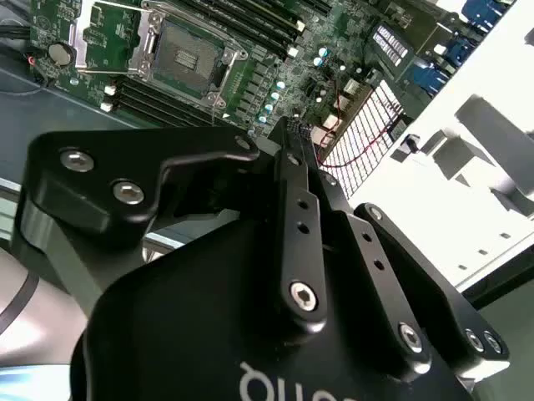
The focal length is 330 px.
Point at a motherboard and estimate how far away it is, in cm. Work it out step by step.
Location: (244, 64)
Edge pixels: (39, 68), (360, 68)
Apparent size = 360 - 39 = 321 px
Actual size ≈ 32.1 cm
Distance = focal length · actual size / apparent size = 330 · 32.1 / 321 = 33.0 cm
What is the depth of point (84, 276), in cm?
6.9
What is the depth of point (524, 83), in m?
0.33
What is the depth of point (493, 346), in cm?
9.1
